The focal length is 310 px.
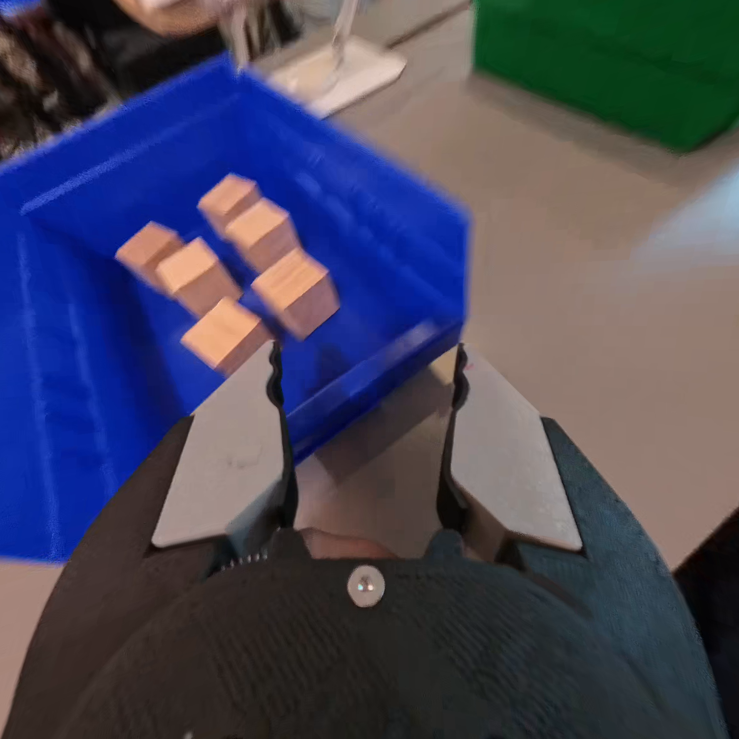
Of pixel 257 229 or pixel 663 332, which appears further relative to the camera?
pixel 257 229

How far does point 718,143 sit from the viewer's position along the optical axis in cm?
26.2

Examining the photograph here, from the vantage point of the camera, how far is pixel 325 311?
0.231m

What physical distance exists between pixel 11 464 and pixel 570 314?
12.20 inches

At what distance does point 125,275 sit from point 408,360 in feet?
0.996

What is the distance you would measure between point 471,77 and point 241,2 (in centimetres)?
25.7

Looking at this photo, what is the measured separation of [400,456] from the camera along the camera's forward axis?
0.626 ft

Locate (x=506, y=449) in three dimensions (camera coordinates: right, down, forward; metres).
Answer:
(0.035, 0.020, 0.079)

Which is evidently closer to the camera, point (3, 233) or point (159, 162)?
point (3, 233)

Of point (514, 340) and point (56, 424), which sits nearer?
point (56, 424)

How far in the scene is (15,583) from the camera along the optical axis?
0.192 metres

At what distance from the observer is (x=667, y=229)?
23.2 centimetres

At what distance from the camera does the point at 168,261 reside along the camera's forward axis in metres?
0.241

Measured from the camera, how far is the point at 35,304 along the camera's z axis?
195mm

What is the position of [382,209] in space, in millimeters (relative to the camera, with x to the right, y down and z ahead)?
(7, -91, 176)

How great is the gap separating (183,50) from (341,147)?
1935 mm

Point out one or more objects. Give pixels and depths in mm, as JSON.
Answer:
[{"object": "blue bin", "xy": [380, 224], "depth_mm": 185}]

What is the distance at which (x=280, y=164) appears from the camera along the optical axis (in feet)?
0.858
